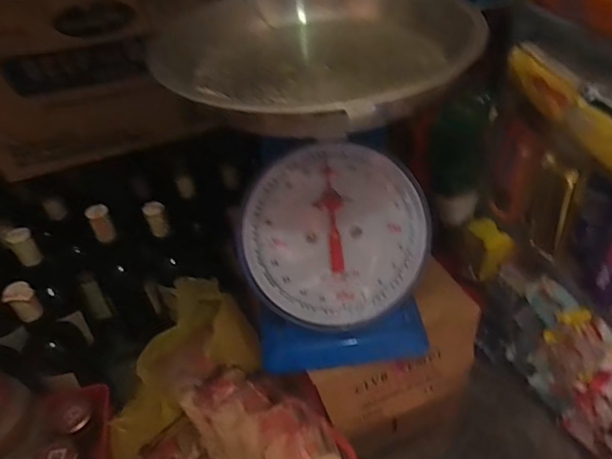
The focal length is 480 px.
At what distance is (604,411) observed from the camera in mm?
676

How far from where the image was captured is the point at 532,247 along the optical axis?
2.334 ft

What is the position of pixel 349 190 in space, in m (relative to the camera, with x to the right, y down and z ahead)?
(0.048, -0.043, 0.536)

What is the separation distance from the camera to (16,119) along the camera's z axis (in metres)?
0.711

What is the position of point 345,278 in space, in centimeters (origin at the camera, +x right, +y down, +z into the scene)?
(4.5, 5.6, 54.6)

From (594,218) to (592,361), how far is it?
0.708 feet

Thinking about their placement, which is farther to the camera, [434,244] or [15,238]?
[434,244]

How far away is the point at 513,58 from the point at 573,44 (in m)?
0.078

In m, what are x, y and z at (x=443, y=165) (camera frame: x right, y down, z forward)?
(0.211, -0.098, 0.732)

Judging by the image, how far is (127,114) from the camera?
30.51 inches

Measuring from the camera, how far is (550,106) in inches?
22.60

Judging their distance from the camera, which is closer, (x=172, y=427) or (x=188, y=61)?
(x=188, y=61)

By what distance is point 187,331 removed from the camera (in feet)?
2.588

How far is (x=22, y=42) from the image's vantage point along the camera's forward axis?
2.099ft

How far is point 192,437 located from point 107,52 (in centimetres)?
53.2

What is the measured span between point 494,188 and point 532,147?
0.095 meters

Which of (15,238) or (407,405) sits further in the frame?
(15,238)

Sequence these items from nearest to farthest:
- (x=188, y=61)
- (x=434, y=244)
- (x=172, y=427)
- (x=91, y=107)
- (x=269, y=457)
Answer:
(x=188, y=61) → (x=269, y=457) → (x=172, y=427) → (x=91, y=107) → (x=434, y=244)

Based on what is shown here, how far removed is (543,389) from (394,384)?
36.0 cm

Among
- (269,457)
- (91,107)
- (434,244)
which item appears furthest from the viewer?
(434,244)

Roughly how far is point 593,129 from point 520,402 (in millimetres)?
536

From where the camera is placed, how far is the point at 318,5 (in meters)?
0.537

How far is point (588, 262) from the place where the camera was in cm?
61.6
